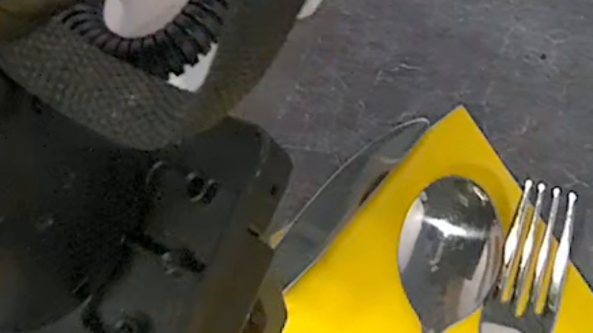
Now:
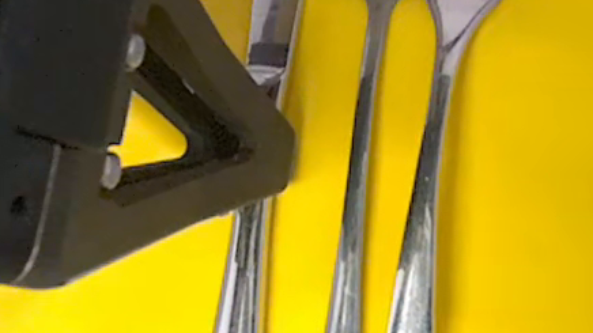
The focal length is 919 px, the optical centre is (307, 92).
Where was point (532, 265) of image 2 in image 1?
out of view
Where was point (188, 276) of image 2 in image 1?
out of view
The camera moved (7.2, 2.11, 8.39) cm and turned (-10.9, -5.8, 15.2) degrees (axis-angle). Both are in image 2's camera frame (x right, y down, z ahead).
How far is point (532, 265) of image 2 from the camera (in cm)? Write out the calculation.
Match in image 1: out of view, so can't triangulate
Estimated depth ≈ 19.4 cm
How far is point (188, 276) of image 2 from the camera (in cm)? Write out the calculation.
Match in image 1: out of view, so can't triangulate
Estimated depth ≈ 23.3 cm
